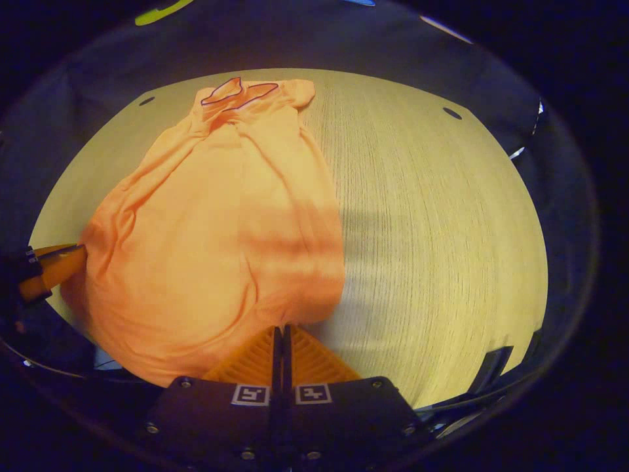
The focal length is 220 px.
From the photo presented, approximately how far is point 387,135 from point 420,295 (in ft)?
0.79

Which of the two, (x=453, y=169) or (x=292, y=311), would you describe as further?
(x=453, y=169)

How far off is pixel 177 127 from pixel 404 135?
34.1 centimetres

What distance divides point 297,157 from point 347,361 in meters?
0.23

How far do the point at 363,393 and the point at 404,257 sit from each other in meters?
0.14

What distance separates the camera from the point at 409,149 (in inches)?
9.78

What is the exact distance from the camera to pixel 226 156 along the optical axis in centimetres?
20.8

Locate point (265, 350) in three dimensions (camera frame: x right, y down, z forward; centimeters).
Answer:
(-2.6, 7.5, 10.2)

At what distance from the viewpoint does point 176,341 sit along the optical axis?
0.407ft

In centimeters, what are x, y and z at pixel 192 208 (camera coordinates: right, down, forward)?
(-11.6, -3.1, 17.6)

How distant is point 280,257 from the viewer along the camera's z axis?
0.17 m

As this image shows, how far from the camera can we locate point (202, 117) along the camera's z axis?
215 mm

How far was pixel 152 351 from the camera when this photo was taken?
0.375 ft

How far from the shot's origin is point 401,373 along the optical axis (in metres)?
0.14

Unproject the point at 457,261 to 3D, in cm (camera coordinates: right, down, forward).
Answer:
(15.1, 2.8, 18.1)

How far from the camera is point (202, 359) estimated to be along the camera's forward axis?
121mm

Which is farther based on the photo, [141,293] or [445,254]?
[445,254]

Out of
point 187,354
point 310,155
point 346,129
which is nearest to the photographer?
point 187,354

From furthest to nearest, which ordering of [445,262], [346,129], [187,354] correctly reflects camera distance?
[346,129]
[445,262]
[187,354]

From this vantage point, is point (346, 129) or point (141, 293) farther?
point (346, 129)

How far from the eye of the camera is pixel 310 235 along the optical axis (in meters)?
0.18

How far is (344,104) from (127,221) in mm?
385

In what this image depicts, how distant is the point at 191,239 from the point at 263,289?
0.08m
